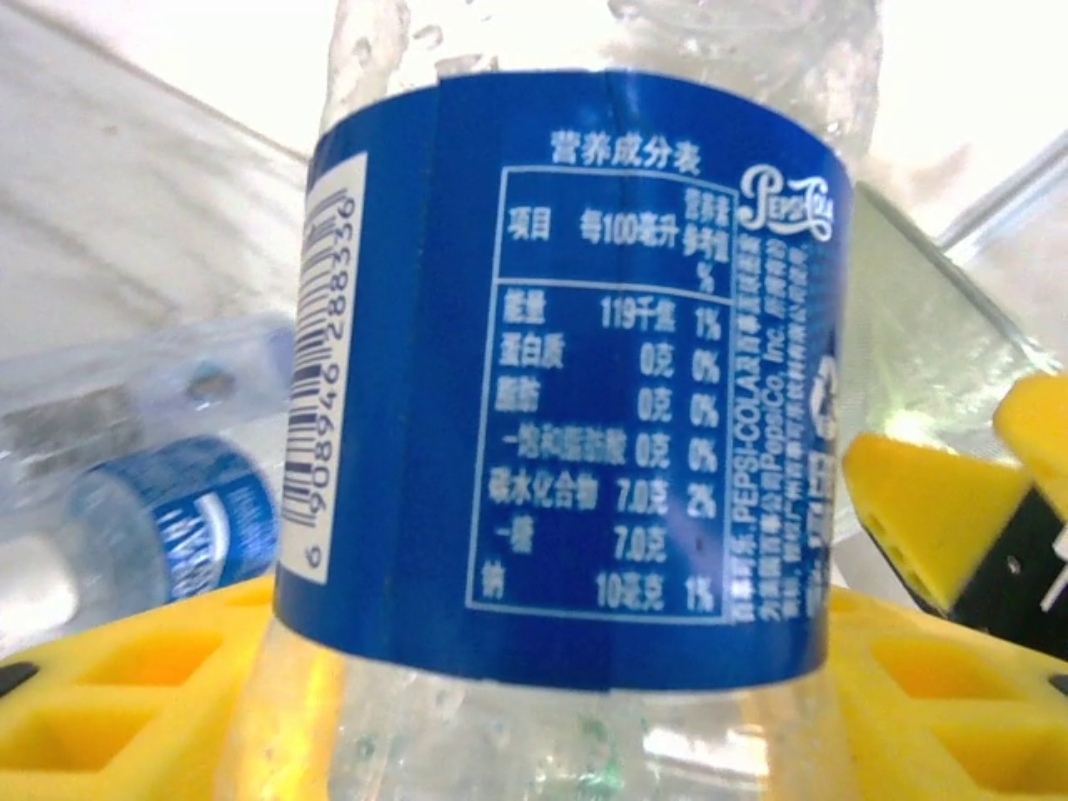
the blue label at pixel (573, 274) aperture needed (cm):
5.6
